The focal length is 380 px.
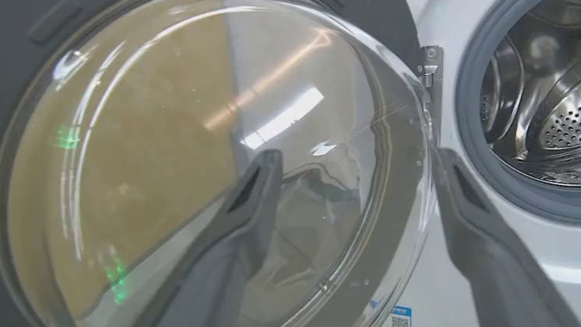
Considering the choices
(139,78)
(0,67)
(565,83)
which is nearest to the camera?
(0,67)

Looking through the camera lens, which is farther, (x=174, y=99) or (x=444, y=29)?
(x=444, y=29)

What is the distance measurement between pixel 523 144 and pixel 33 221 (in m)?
0.844

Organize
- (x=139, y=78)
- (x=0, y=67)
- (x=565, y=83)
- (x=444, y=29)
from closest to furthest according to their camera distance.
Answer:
(x=0, y=67)
(x=139, y=78)
(x=444, y=29)
(x=565, y=83)

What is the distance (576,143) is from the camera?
26.60 inches

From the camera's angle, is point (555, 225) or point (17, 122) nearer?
point (17, 122)

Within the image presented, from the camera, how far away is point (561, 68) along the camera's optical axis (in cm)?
66.3

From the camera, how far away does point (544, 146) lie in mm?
736

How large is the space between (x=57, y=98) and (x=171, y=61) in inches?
2.10

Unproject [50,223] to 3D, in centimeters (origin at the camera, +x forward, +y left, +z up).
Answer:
(19.9, 11.1, -2.8)

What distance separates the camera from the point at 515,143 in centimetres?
76.8

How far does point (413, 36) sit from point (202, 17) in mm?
227

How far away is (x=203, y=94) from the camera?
21.9 centimetres

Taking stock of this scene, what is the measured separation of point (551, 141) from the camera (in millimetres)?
722

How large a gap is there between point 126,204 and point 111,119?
1.70 inches

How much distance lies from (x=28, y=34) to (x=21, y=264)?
0.342 feet

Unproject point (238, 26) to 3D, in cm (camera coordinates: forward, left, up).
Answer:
(21.6, 2.9, 7.6)

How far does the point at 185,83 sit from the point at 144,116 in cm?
2.6

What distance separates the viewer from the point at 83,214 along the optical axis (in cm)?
20.4

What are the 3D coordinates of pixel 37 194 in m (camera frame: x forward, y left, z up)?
(0.197, 0.115, -0.014)

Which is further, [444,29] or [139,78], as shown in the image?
[444,29]

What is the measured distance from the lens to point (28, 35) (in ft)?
0.595

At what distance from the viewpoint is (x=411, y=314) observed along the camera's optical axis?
0.588 meters
